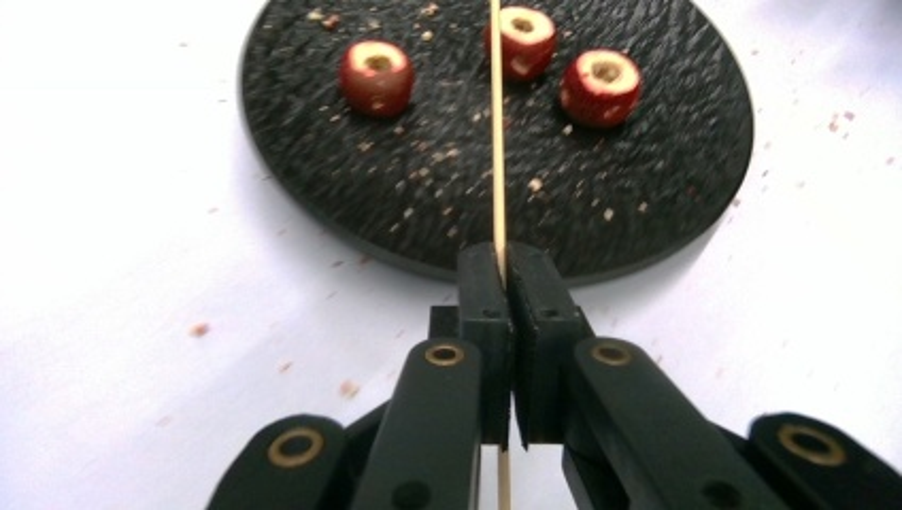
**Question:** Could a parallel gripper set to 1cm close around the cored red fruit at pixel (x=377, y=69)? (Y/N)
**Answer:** N

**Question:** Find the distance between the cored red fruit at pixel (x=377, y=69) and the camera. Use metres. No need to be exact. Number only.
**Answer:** 0.18

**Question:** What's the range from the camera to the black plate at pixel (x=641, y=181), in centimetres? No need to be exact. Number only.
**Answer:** 18

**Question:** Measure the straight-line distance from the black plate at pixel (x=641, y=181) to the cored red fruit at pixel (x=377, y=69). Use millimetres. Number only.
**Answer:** 112

